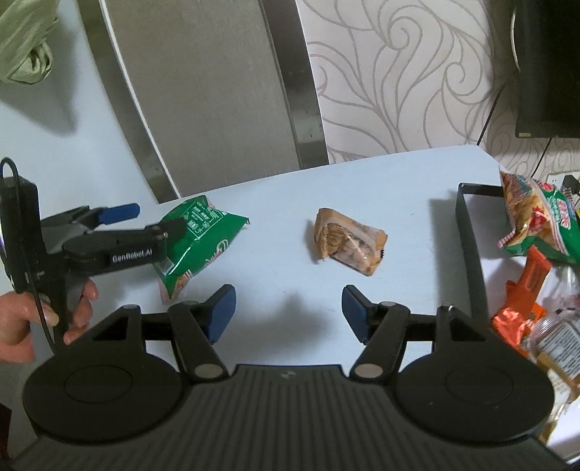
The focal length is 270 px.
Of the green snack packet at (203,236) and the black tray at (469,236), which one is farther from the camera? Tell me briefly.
I'd go with the green snack packet.

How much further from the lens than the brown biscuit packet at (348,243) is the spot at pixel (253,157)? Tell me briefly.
Just about 25.2 centimeters.

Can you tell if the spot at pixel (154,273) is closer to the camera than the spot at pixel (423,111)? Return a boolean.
True

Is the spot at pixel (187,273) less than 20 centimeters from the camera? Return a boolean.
False

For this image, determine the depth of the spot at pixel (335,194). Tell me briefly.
Depth: 36.8 centimeters.

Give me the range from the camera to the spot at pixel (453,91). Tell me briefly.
About 44.3 centimeters.

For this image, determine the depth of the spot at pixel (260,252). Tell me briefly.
Around 31.2 centimeters.

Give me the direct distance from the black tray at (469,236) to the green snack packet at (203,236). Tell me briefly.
I'd say 27.3 centimeters.

